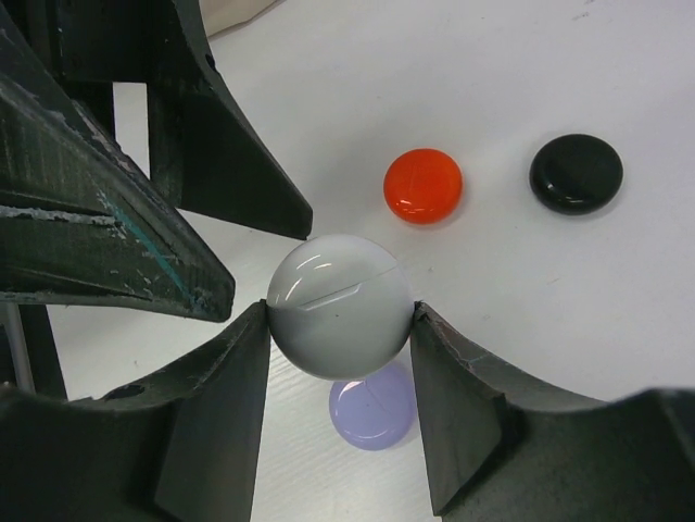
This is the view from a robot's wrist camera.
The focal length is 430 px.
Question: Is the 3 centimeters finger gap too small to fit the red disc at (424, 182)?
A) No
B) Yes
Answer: B)

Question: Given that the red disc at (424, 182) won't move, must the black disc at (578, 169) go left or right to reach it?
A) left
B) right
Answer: A)

